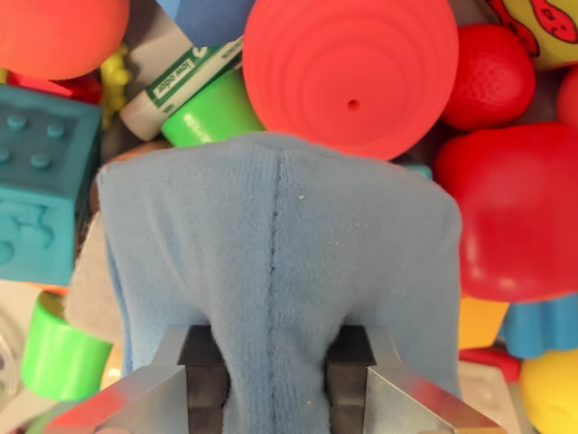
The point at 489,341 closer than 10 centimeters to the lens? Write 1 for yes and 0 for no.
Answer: 0
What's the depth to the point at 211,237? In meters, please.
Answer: I'd estimate 0.102 meters.
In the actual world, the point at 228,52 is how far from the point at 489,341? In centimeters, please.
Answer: Best guess: 17.9 centimeters.
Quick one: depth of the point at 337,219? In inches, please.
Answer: Close to 4.1 inches.
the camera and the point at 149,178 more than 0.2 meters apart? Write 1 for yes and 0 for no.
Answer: 0
